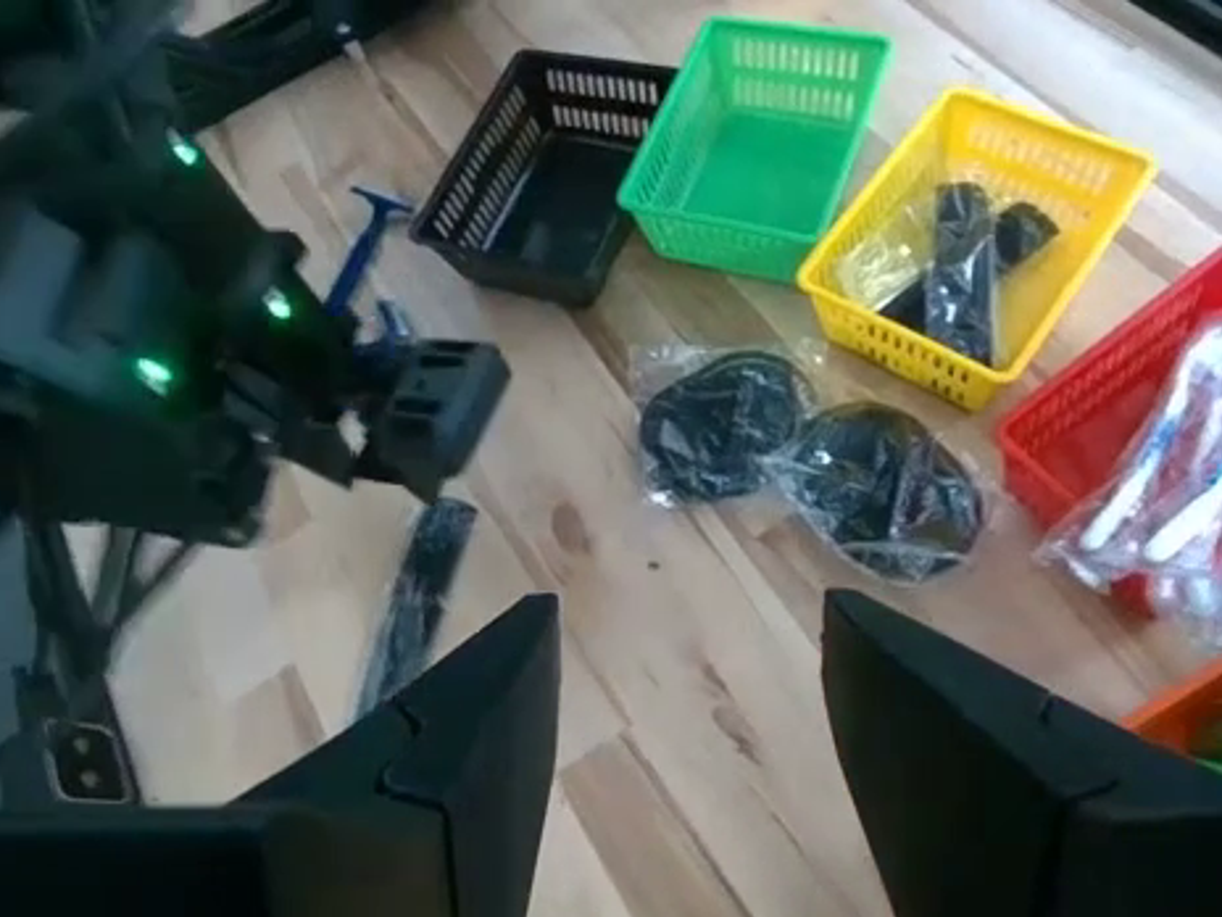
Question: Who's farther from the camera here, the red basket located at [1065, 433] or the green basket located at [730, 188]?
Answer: green basket

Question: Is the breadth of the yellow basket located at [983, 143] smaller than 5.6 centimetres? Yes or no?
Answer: no

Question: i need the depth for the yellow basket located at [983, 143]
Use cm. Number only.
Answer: 45.8

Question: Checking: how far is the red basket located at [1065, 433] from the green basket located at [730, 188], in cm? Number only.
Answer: 24.1

